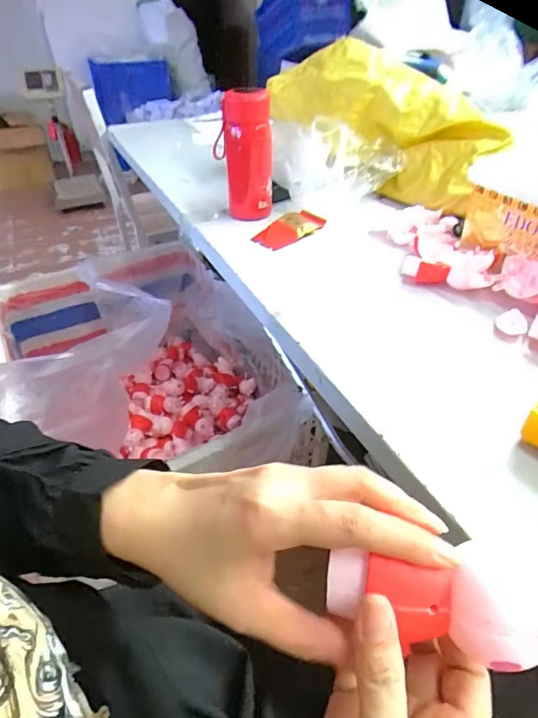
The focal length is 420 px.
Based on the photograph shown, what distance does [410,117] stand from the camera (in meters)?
0.702

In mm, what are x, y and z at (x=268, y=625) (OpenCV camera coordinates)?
(0, 122, 192)

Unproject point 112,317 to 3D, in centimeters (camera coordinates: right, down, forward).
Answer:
(-48.8, -13.1, 131.4)

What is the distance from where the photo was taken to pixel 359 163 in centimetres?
72.9

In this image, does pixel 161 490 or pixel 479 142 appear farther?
pixel 479 142

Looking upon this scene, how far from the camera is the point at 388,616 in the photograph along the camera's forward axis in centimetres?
17.3

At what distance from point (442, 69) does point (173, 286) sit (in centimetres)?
105.5

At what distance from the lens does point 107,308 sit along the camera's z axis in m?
1.289

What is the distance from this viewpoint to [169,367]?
1326mm

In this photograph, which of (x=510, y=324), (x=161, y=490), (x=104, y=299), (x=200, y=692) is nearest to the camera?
(x=161, y=490)

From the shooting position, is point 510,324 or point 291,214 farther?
point 291,214

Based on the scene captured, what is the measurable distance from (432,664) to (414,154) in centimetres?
73.8

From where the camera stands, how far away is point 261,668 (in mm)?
352

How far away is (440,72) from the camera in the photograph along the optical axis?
1260 mm

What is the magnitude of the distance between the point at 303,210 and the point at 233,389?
65.6cm

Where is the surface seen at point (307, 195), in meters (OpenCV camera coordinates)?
(0.061, -0.262, 0.673)

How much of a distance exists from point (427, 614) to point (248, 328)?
3.208 feet

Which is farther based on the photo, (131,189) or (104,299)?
(131,189)

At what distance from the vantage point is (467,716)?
18.0cm

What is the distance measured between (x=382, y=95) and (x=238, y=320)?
624 millimetres

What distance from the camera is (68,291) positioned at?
1246 millimetres

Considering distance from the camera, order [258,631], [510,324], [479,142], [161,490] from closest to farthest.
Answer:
[258,631]
[161,490]
[510,324]
[479,142]

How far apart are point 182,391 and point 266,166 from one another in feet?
2.232
